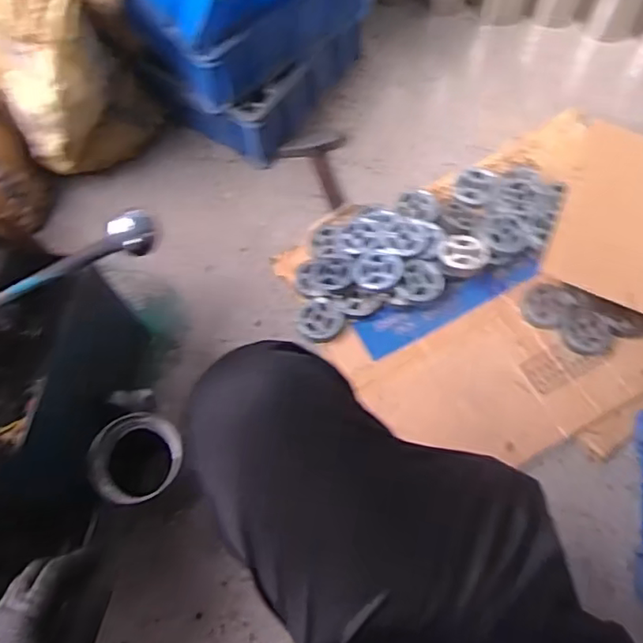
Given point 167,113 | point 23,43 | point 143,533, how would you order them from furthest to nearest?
point 167,113, point 143,533, point 23,43

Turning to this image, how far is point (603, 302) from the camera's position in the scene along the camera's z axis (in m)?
1.025

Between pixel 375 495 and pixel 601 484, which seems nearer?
pixel 375 495

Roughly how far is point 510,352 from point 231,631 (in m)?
0.617

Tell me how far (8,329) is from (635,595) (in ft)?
3.081

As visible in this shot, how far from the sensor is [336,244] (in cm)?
107.7

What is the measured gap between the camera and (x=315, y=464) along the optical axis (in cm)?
48.7

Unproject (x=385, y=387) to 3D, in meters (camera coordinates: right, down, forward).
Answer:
(0.107, 0.111, 1.010)

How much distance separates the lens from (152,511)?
0.934 meters

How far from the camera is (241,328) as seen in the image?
1.063 metres

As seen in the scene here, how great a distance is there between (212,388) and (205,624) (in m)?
0.569

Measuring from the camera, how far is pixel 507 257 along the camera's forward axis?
105.8 centimetres

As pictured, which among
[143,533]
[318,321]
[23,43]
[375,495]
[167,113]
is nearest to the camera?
[375,495]

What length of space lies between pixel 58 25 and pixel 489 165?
2.562 feet

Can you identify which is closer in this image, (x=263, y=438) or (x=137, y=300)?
(x=263, y=438)

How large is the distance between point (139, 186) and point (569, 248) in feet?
2.731

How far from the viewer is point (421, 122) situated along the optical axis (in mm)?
1267

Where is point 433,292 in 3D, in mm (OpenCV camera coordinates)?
(190, -49, 1022)

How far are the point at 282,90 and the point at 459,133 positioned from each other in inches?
15.35

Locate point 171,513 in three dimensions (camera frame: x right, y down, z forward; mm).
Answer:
(-236, 303, 946)

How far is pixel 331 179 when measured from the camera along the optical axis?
1.185 m

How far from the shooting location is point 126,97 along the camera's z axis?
1178 mm
